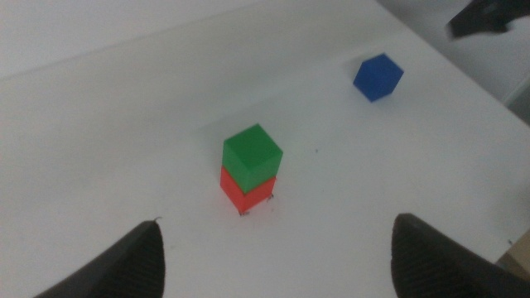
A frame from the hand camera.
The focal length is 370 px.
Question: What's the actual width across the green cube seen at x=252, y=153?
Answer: 2.6 in

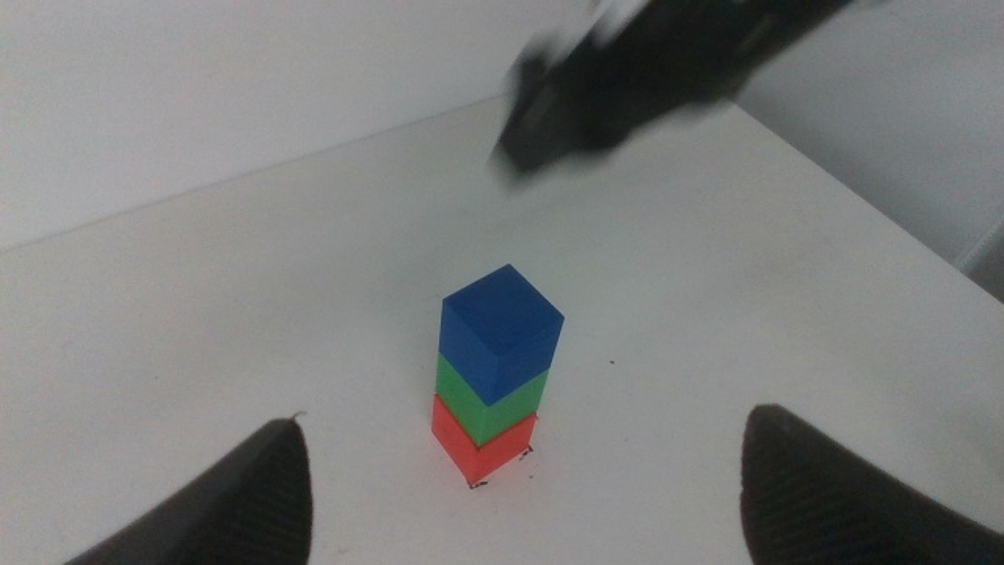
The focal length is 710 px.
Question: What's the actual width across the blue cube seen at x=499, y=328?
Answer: 2.6 in

